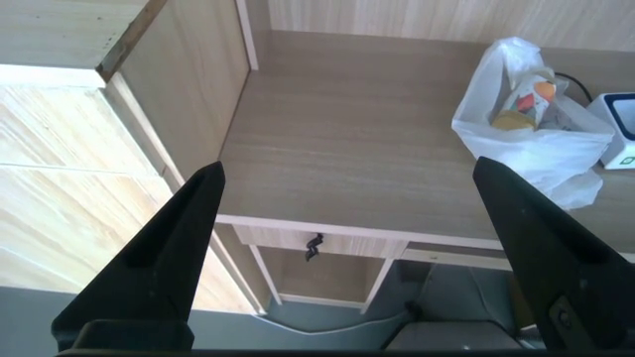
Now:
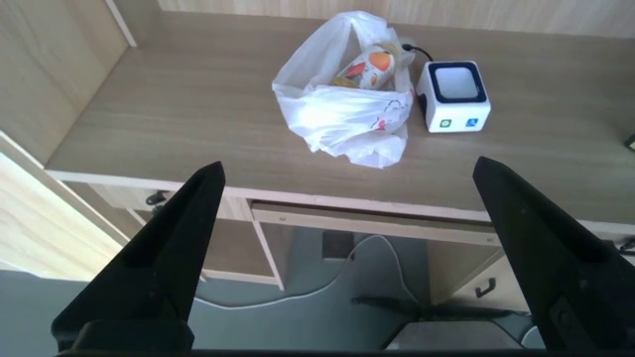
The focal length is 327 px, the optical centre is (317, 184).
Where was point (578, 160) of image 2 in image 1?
out of view
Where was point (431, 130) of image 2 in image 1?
[607, 167]
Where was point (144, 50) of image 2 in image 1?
[266, 73]
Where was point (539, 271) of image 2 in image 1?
on the gripper
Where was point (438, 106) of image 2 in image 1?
[627, 143]
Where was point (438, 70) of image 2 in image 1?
[615, 103]
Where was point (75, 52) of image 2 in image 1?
[222, 80]
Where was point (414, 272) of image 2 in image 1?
[496, 294]
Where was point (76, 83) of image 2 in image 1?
[221, 114]
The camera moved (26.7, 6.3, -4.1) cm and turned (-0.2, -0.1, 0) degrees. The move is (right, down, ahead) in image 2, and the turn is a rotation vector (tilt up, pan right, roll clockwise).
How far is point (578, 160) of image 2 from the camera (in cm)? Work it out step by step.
Match in image 1: out of view, so can't triangulate
Depth by eye ≈ 53.6 cm
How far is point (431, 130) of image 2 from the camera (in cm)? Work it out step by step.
Match in image 1: (607, 167)
Lens distortion: small
Without the rotation = (607, 167) rotated by (0.2, 0.1, 0) degrees = (608, 166)
Shift in x = 608 - 431 = 177 px
Pixels from centre = 608 - 317 = 291 px
Depth = (focal length * move right - pixels from centre * move ahead) / shift = (327 * 26.7 - 291 * (-4.1)) / 177 = (8730.9 - (-1193.1)) / 177 = 9924 / 177 = 56.1 cm
